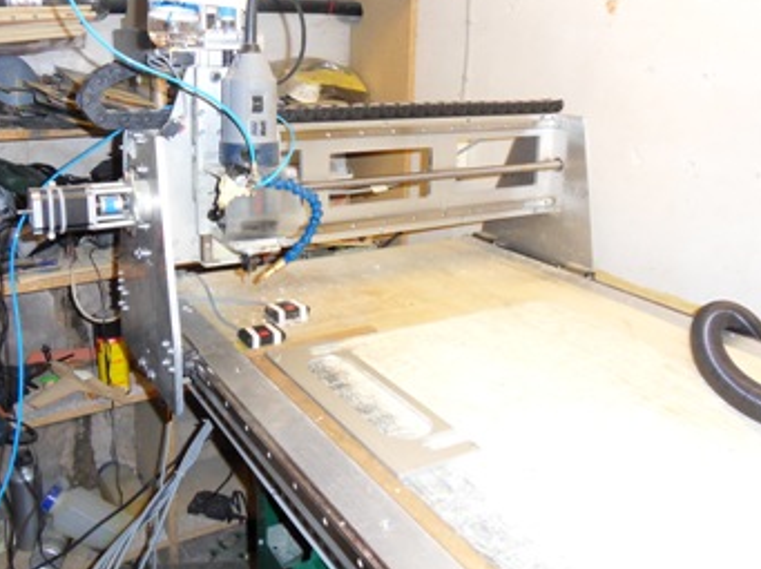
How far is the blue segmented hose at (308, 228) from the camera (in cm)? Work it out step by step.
Opposite edges: (284, 177), (295, 260)
True span ≈ 11.4 cm
Apparent span = √((295 - 284)² + (260 - 177)²) = 84 px
Focal length ≈ 690 px
Depth = focal length · true span / apparent span = 690 · 11.4 / 84 = 93.6 cm
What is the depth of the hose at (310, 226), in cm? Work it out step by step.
Opposite edges: (286, 177), (296, 259)
True span ≈ 11.3 cm
Apparent span = √((296 - 286)² + (259 - 177)²) = 83 px
Depth = focal length · true span / apparent span = 690 · 11.3 / 83 = 93.9 cm
